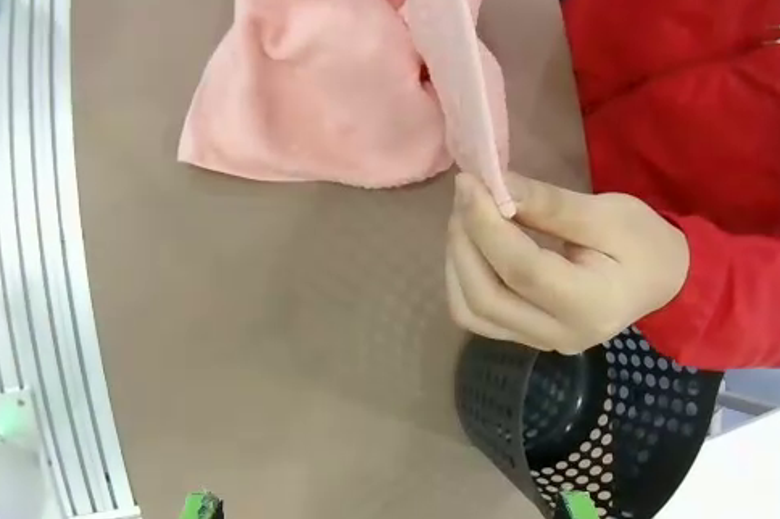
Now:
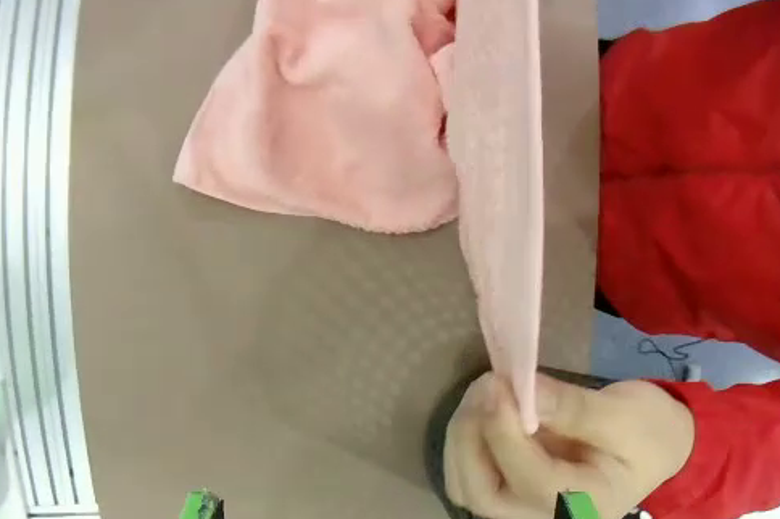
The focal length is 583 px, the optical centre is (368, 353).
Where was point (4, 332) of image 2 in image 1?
[28, 343]
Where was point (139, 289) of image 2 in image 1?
[156, 268]
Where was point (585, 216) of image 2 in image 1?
[573, 154]
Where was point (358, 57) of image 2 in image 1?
[335, 25]
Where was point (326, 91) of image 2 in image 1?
[310, 62]
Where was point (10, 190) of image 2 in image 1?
[22, 206]
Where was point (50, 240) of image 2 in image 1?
[65, 248]
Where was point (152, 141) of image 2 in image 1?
[153, 128]
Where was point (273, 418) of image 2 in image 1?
[300, 381]
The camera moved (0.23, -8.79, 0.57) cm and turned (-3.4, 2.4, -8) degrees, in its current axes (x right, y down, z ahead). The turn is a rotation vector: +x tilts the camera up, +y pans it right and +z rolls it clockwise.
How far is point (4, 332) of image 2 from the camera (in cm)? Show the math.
Same point in image 1: (28, 343)
Lens distortion: too large to triangulate
Depth by eye ≈ 63.9 cm
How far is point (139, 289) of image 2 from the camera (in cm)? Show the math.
Same point in image 1: (156, 268)
Lens distortion: too large to triangulate
Depth by eye ≈ 54.8 cm
